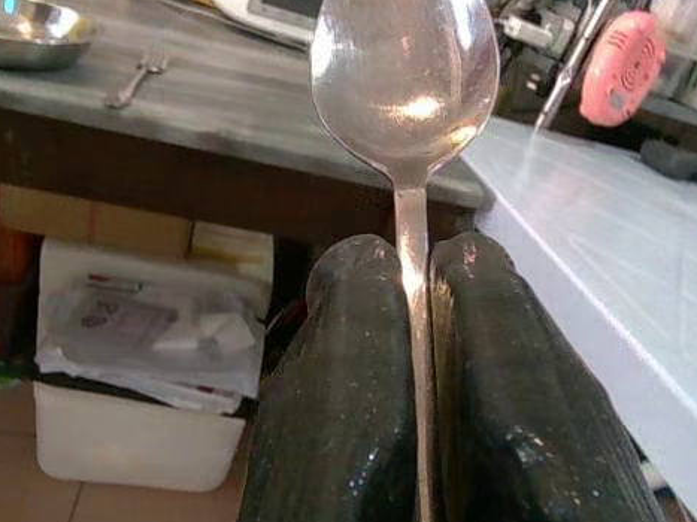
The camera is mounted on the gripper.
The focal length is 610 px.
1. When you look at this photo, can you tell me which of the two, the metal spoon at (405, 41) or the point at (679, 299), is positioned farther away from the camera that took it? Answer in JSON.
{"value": "point at (679, 299)"}
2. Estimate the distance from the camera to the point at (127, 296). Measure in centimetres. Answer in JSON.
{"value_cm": 99}
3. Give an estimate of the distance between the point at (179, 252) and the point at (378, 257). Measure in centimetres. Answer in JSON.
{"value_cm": 100}
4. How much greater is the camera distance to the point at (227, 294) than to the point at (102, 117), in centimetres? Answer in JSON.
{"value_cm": 61}
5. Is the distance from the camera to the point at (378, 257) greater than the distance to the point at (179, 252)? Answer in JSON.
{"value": false}
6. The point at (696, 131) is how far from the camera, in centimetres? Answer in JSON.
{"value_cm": 92}
